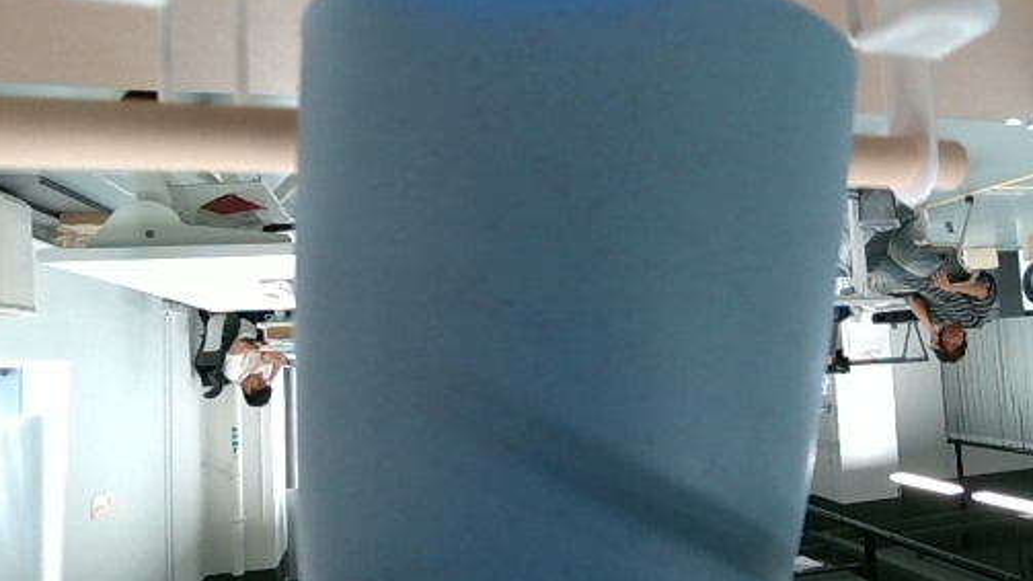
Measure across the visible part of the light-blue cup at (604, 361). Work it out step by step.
Actual size ≈ 6.3 cm
Edge pixels: (303, 357), (823, 364)
Size in pixels = √((823 − 303)² + (364 − 357)²) = 520 px
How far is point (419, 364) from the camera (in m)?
0.084
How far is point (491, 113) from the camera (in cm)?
7.9
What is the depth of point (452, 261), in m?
0.082
